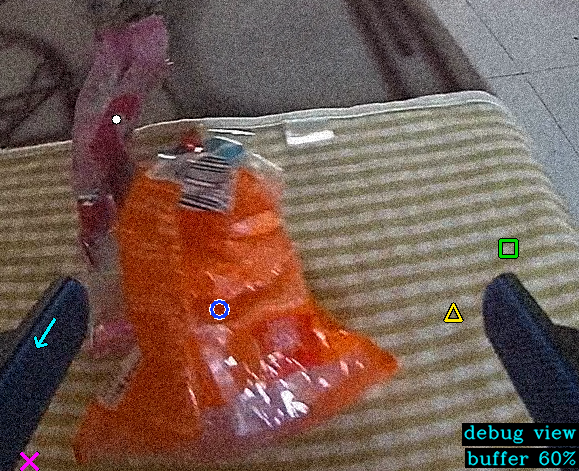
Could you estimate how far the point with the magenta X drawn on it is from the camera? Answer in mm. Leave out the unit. 169
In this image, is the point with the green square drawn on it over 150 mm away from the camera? Yep.
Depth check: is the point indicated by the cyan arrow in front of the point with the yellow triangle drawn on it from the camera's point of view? Yep.
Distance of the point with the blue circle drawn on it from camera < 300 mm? Yep.
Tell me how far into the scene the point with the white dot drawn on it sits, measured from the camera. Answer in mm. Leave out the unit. 191
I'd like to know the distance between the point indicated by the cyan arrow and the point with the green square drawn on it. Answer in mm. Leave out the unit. 189
